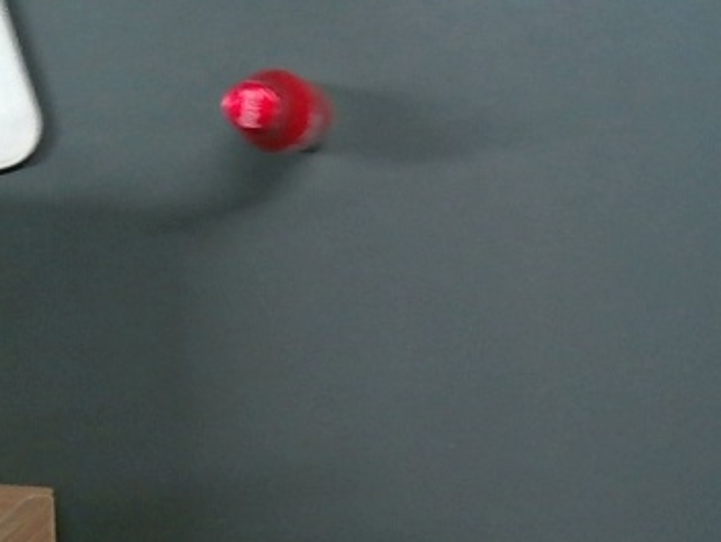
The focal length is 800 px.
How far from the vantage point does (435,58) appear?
0.612m

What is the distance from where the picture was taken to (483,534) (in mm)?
660

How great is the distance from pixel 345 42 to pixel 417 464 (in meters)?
0.342

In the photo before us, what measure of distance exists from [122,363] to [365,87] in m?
0.297

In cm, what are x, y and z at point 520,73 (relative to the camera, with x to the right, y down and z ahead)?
(12.2, -14.9, 61.0)

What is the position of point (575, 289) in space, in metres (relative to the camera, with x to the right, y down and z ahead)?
(0.173, 0.015, 0.629)

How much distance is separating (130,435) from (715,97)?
1.775ft

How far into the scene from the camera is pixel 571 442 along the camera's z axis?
25.41 inches

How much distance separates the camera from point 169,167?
0.635 meters

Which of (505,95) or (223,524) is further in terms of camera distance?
(223,524)

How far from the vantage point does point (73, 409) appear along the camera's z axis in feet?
2.184

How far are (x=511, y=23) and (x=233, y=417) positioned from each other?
0.381 meters

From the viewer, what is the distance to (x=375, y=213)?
0.631 meters

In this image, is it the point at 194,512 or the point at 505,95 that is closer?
the point at 505,95

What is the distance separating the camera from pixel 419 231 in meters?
0.631

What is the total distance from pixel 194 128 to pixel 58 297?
0.178 metres

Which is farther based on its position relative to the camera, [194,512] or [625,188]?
[194,512]

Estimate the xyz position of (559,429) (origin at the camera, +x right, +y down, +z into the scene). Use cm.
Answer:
(16.5, 13.2, 64.5)

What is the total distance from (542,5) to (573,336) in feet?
0.840

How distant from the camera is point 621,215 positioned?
0.620m

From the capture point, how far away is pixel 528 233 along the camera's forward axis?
626 mm
